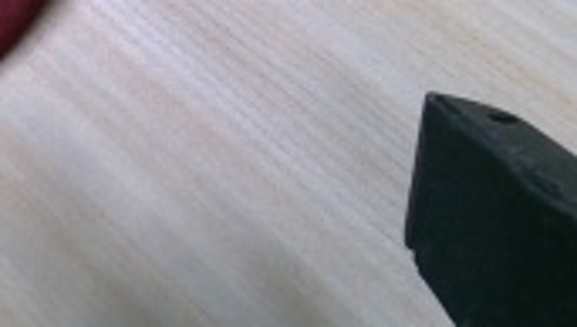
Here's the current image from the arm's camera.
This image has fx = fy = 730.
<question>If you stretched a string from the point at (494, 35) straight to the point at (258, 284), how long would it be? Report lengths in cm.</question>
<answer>7.2 cm</answer>
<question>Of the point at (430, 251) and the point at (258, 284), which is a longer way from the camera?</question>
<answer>the point at (258, 284)</answer>
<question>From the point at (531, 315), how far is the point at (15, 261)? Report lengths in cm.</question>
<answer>8.3 cm</answer>
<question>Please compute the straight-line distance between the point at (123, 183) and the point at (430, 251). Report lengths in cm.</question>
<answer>5.8 cm</answer>
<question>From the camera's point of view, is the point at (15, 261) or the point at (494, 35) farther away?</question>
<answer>the point at (494, 35)</answer>
